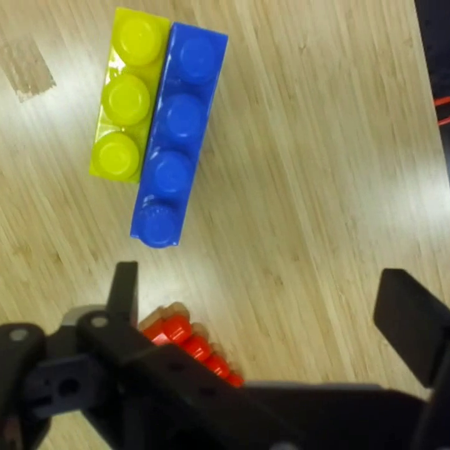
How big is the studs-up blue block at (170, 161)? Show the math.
Real size ≈ 11.9 cm
Edges: (151, 246), (200, 28)
Size in pixels = √((200 − 151)² + (246 − 28)²) = 223 px
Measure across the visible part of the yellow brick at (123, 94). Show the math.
Real size ≈ 2.9 cm
Edges: (102, 91), (155, 100)
Size in pixels = √((155 − 102)² + (100 − 91)²) = 54 px
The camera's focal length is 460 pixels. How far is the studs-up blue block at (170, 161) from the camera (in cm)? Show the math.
Depth = focal length × real size / size in pixels = 460 × 11.9 / 223 = 24.5 cm
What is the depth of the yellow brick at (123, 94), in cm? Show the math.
Depth = focal length × real size / size in pixels = 460 × 2.9 / 54 = 24.7 cm
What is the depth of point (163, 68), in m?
0.251
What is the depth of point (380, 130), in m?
0.447
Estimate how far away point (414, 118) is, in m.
0.446
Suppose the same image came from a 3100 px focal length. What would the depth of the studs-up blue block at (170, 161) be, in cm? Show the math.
Depth = focal length × real size / size in pixels = 3100 × 11.9 / 223 = 165.4 cm
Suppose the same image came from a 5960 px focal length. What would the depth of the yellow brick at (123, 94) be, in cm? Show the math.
Depth = focal length × real size / size in pixels = 5960 × 2.9 / 54 = 320.1 cm
